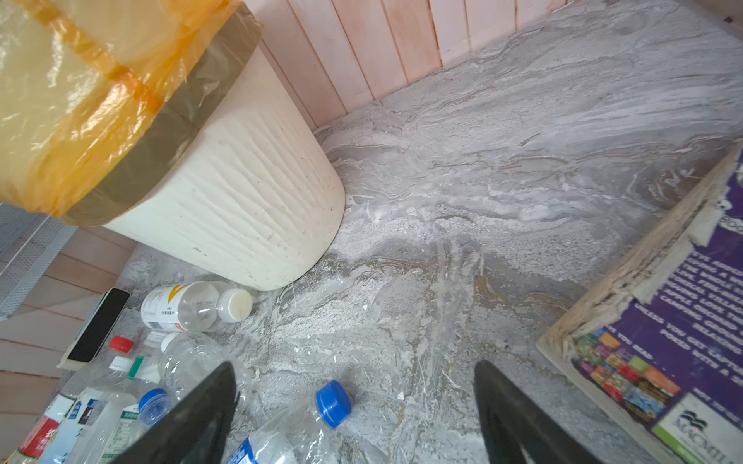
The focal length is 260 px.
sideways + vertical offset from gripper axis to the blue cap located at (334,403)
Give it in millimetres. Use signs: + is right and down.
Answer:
-14, 133
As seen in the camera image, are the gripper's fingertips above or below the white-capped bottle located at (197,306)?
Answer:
below
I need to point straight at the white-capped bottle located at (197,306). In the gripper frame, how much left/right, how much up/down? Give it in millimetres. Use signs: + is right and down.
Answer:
-203, 156
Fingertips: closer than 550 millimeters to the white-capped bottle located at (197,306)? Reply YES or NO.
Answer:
YES
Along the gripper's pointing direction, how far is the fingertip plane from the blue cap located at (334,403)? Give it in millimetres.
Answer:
70
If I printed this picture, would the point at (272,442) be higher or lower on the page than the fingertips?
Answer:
lower
